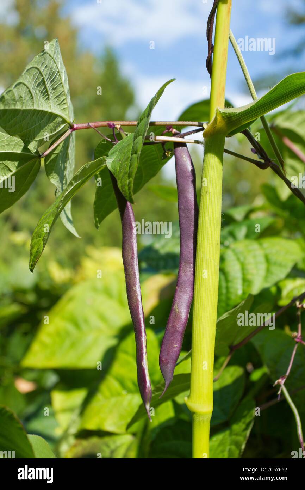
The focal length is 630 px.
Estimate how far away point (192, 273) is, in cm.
35.8
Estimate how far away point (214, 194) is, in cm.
34.7
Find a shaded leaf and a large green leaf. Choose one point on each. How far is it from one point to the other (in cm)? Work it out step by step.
Shaded leaf: pixel (58, 208), depth ≈ 35.5 cm
Large green leaf: pixel (131, 150), depth ≈ 32.9 cm
Offset across the image ≈ 5.0 cm
Depth offset = 35.5 − 32.9 = 2.6 cm
Distance = √(offset across the image² + depth offset²) = √(5.0² + 2.6²) = 5.6 cm
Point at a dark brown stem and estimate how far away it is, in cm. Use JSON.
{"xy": [135, 123], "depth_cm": 36.6}
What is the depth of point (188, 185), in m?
0.36
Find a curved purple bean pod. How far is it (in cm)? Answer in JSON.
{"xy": [184, 264], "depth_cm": 35.9}
